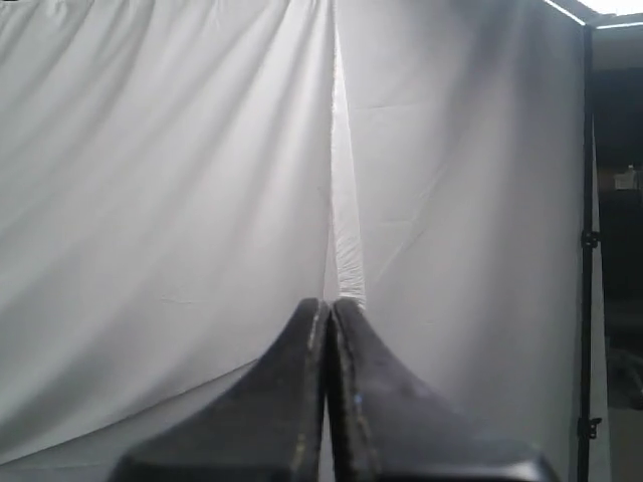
- So how far away from us is the spot at x=90, y=365 in this picture?
- It's about 1164 mm away.
- Find the distance between the spot at x=24, y=279 and the camera.
- Somewhere near 1136 mm.
- Work out how far the spot at x=361, y=151 is from the camera's viewpoint.
- It's 1087 mm away.
- depth from camera for the spot at x=125, y=442
- It's 1216 mm away.
